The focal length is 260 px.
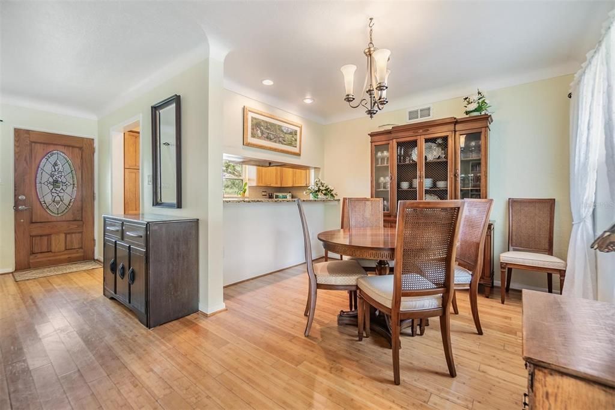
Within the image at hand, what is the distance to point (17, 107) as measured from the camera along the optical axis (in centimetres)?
368

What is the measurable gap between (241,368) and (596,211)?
10.1ft

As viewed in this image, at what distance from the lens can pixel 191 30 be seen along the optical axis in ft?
7.32

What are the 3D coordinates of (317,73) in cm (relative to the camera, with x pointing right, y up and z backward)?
(12, 153, -303)

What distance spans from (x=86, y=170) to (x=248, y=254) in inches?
129

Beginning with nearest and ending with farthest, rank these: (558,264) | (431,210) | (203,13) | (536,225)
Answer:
1. (431,210)
2. (203,13)
3. (558,264)
4. (536,225)

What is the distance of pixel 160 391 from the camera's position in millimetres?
1447

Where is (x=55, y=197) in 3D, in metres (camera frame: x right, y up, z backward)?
(-3.90, 0.12, -4.02)

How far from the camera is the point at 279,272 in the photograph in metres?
3.77

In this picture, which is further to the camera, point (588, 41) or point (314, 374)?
point (588, 41)

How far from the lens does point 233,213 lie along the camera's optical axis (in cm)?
322

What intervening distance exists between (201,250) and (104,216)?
1.32m

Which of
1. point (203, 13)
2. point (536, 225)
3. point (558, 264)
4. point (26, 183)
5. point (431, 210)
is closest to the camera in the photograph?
point (431, 210)

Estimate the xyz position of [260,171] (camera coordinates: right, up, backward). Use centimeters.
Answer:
(-103, 75, -574)

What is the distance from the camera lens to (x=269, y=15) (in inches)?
80.2

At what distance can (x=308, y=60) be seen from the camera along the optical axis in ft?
8.95

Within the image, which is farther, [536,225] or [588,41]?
[536,225]

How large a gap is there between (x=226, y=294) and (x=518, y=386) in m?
2.56

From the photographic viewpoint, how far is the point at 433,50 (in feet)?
8.38

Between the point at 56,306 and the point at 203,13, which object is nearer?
the point at 203,13

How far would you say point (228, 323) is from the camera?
225 centimetres

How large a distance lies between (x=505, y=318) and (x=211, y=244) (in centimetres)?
275

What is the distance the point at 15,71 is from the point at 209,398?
4049 mm
